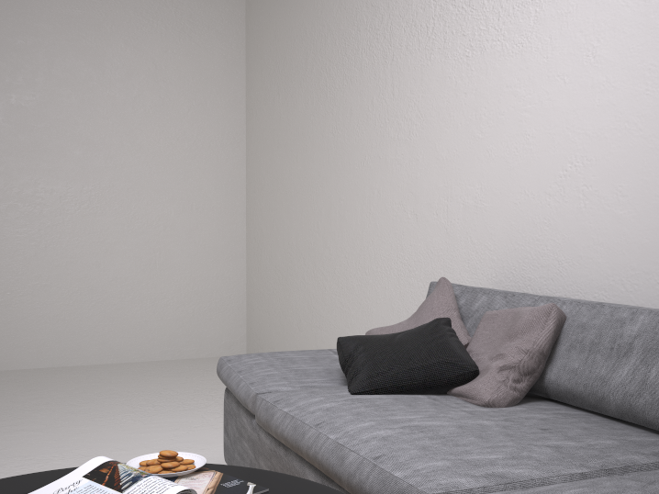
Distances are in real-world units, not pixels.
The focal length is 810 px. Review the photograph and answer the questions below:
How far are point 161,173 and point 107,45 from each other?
99cm

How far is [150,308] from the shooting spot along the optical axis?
611 centimetres

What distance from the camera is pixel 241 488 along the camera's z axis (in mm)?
1585

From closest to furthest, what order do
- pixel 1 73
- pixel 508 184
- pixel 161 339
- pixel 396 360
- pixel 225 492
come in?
pixel 225 492, pixel 396 360, pixel 508 184, pixel 1 73, pixel 161 339

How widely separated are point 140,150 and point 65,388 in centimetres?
192

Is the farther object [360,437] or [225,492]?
[360,437]

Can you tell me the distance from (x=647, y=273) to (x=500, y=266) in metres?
0.80

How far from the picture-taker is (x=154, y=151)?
240 inches

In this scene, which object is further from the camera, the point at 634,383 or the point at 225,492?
the point at 634,383

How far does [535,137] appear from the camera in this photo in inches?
123

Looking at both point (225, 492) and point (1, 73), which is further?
point (1, 73)

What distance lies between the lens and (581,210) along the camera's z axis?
2882mm

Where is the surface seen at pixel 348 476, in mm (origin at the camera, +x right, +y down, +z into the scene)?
(45, 544, 1919)

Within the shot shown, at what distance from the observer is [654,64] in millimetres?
2574

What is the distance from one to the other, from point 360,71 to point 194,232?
2267mm

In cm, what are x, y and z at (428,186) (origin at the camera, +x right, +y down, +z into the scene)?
(47, -28, 385)

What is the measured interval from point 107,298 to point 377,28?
9.65 feet

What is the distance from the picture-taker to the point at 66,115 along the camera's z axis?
5.86m

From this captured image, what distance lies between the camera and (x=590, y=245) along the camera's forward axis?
2.84 metres

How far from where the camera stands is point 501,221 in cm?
332

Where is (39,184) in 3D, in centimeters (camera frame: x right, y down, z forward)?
(-204, -44, 579)

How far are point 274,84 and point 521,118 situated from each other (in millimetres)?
2897

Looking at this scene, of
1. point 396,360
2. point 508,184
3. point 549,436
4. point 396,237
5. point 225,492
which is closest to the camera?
point 225,492
